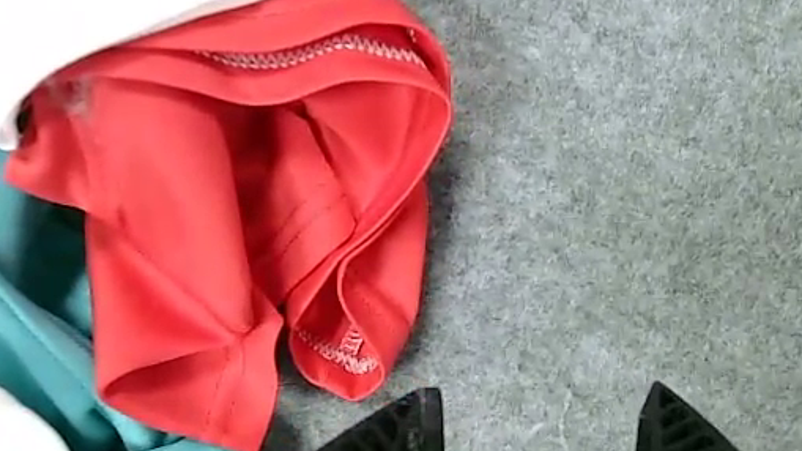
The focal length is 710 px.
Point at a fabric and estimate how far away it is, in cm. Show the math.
Location: (262, 191)
Edges: (154, 35), (374, 388)
Size in pixels = sqrt((374 - 154)^2 + (388 - 35)^2) = 416 px
Physical size: about 11.4 cm
Distance from the camera = focal length * physical size / size in pixels = 710 * 11.4 / 416 = 19.5 cm
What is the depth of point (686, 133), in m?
0.244
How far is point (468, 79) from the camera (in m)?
0.235
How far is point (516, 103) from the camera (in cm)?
23.7
